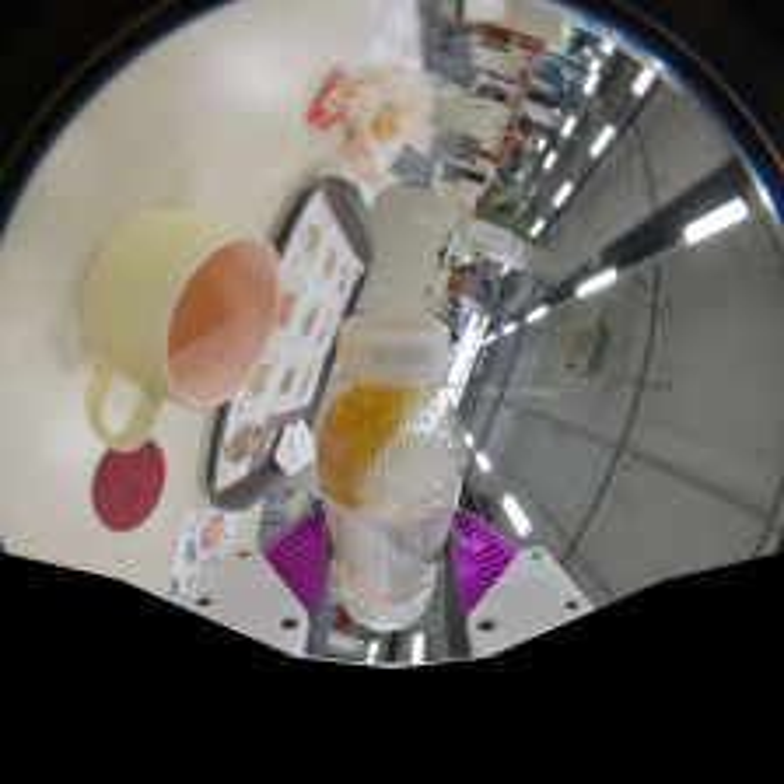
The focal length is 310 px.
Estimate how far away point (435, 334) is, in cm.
8.5
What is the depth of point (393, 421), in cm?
9.0
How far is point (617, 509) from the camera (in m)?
2.647
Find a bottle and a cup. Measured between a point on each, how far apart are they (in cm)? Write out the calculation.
Bottle: at (390, 453), depth ~ 8.9 cm
Cup: at (208, 285), depth ~ 14.3 cm
Offset in the image plane ~ 13.0 cm
Depth offset = 14.3 - 8.9 = 5.4 cm
Distance = sqrt(offset in the image plane**2 + depth offset**2) = sqrt(13.0**2 + 5.4**2) = 14.1 cm
